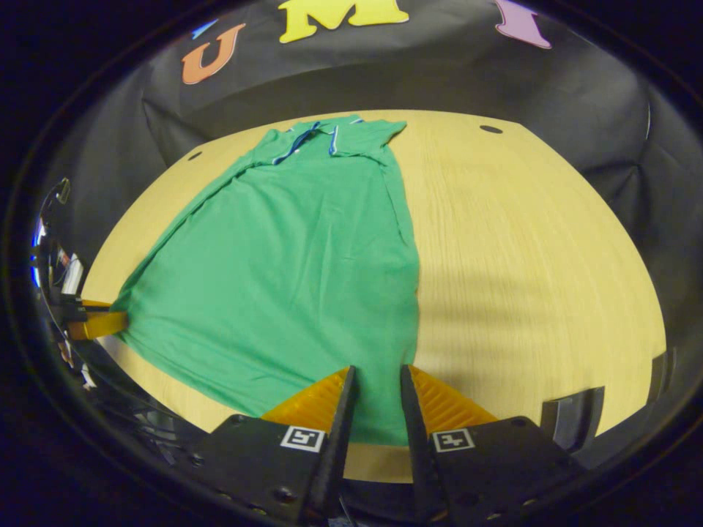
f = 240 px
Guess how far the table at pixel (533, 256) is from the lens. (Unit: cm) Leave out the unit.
17.6
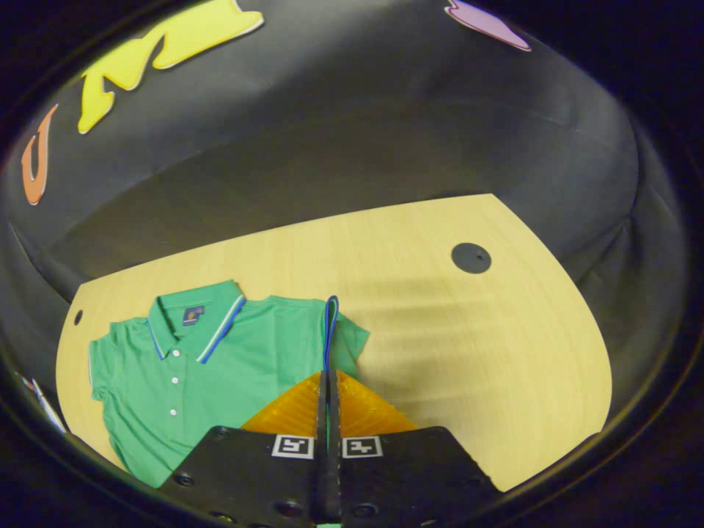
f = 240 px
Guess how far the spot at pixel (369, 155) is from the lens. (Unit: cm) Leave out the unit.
27.0
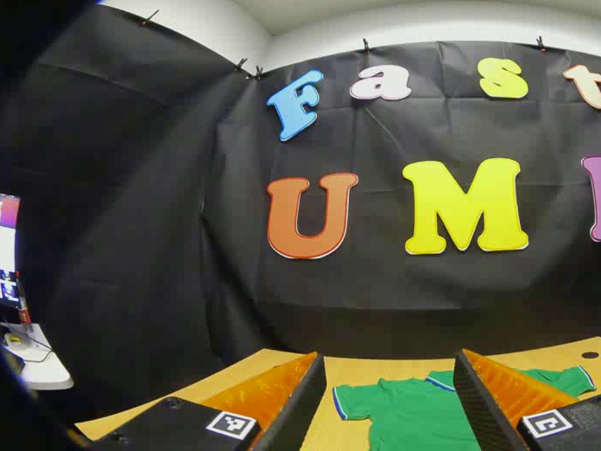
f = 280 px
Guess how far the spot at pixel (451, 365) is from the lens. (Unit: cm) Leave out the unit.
53.5
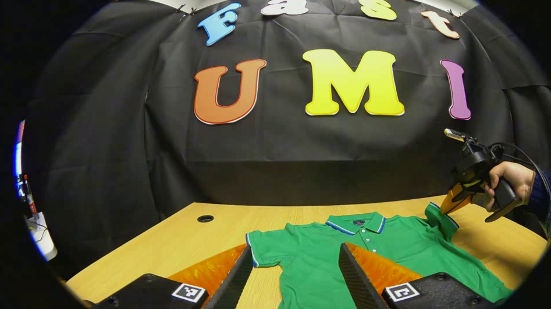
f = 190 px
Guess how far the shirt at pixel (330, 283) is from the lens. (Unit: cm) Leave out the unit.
20.3
